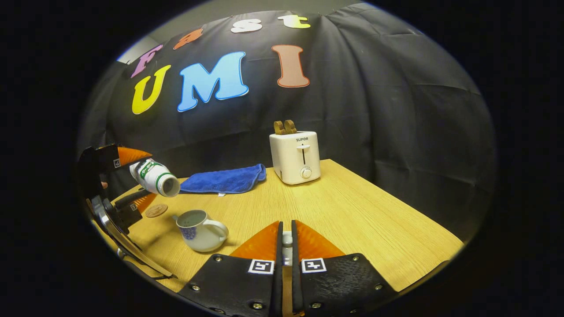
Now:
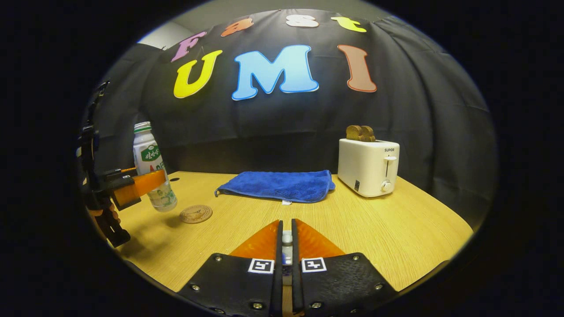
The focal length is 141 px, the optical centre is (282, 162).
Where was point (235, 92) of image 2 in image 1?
[179, 104]
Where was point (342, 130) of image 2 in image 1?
[272, 126]
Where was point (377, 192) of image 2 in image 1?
[299, 179]
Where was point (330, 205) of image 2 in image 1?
[255, 194]
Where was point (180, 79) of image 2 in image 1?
[137, 96]
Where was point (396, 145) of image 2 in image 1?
[312, 134]
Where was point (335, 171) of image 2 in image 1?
[271, 165]
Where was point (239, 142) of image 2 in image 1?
[187, 149]
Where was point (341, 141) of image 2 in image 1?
[270, 136]
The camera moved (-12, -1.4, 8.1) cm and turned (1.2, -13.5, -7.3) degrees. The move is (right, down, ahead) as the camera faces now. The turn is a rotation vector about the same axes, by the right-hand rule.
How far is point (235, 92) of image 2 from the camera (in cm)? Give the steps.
In image 1: (179, 104)
Lens distortion: too large to triangulate
Estimated depth: about 53.4 cm
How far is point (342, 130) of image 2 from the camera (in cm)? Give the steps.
In image 1: (272, 126)
Lens distortion: too large to triangulate
Estimated depth: about 54.1 cm
